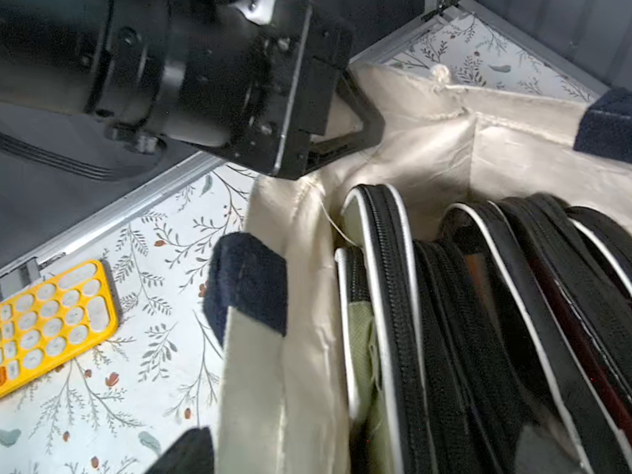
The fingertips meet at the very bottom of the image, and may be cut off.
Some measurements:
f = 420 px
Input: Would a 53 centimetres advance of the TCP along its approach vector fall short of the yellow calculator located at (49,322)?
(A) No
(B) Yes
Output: A
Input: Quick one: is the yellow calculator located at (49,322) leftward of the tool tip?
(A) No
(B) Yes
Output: B
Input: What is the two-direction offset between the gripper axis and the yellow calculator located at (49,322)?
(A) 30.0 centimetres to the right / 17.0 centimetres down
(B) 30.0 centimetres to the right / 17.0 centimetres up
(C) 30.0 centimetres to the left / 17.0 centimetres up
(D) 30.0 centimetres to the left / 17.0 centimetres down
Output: D
